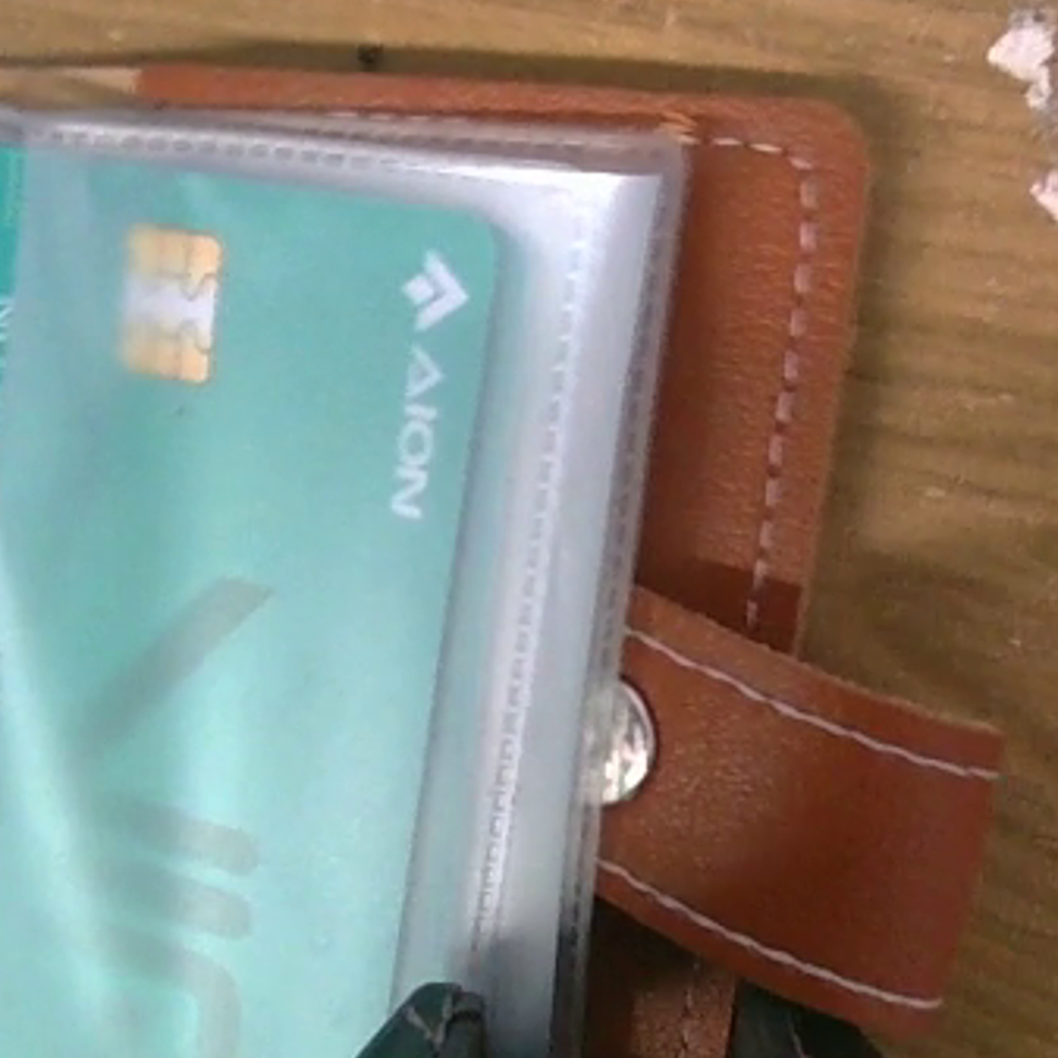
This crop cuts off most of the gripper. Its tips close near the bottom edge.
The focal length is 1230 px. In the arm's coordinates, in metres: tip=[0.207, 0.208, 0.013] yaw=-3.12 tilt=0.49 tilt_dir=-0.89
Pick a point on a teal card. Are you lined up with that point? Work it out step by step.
Teal card: pixel (177, 406)
Going straight down, the gripper lands at: (617, 1051)
Error right in the picture ≈ -0.031 m
Error up in the picture ≈ 0.050 m
Picture right, in the arm's axes = (cos(yaw), sin(yaw)) = (cos(-3.12), sin(-3.12)) = (-1.000, -0.022)
Picture up, in the arm's axes = (-sin(yaw), cos(yaw)) = (0.022, -1.000)
Move = error right × picture right + error up × picture up = -0.031 × (-1.000, -0.022) + 0.050 × (0.022, -1.000) = (0.032, -0.049) m
Target = tip + move = (0.207, 0.208) + (0.032, -0.049) = (0.239, 0.159) m
Distance to move = √(0.032² + (-0.049)²) = 0.059 m
Lined up (within 0.02 m)? 0.059 ≥ 0.02, so no
